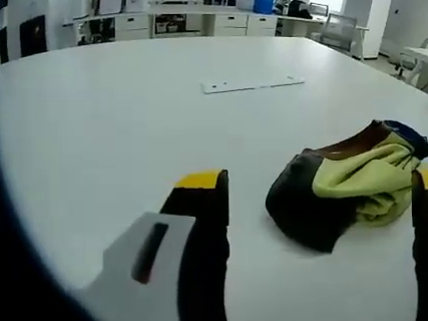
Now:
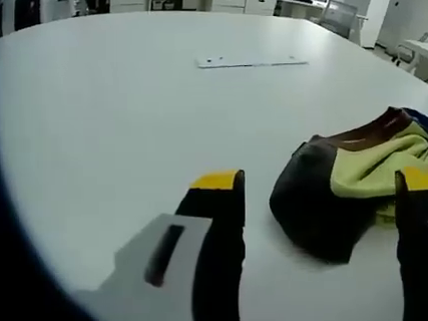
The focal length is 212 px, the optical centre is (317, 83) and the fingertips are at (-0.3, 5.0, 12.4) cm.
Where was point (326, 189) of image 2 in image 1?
[309, 191]
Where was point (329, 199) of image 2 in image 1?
[313, 199]
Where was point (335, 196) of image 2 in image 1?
[316, 196]
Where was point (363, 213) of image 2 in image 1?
[343, 211]
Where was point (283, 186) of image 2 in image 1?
[275, 189]
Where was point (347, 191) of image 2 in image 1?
[327, 192]
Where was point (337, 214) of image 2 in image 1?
[320, 212]
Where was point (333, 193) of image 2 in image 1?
[315, 194]
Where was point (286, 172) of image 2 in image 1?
[279, 178]
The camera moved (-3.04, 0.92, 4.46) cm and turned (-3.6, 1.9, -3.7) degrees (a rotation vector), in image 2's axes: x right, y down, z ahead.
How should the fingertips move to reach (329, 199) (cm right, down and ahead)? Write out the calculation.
In image 1: (313, 199)
Lens distortion: too large to triangulate
Depth ≈ 16.6 cm
Right of the camera ≈ 1.0 cm
Down from the camera ≈ 10.2 cm
From the fingertips = (right, down, depth) − fingertips = (1.0, 10.2, 16.6) − (-0.3, 5.0, 12.4) = (1.3, 5.2, 4.2) cm
Is that point where the fingertips would close? no
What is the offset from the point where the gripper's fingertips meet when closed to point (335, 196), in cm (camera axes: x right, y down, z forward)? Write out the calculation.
In image 1: (316, 196)
Lens distortion: too large to triangulate
Depth ≈ 16.7 cm
Right of the camera ≈ 1.6 cm
Down from the camera ≈ 9.9 cm
From the fingertips = (right, down, depth) − fingertips = (1.6, 9.9, 16.7) − (-0.3, 5.0, 12.4) = (1.9, 4.9, 4.3) cm
Is that point where the fingertips would close? no
